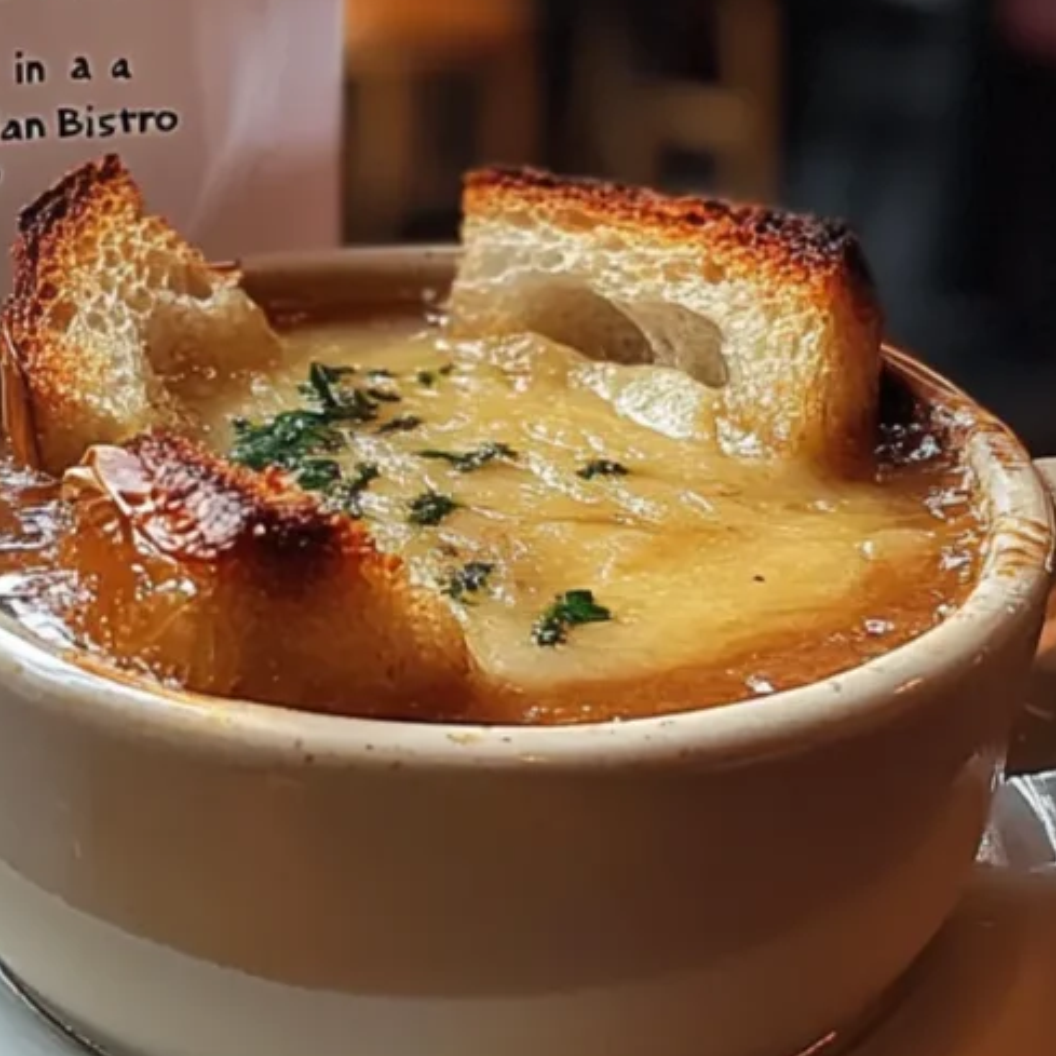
distance the toasted bread slice at [685, 301] and the melted cheese at [605, 530]
I need it in millimeters. 51 mm
Camera-to-melted cheese range in millimeters? 393 mm
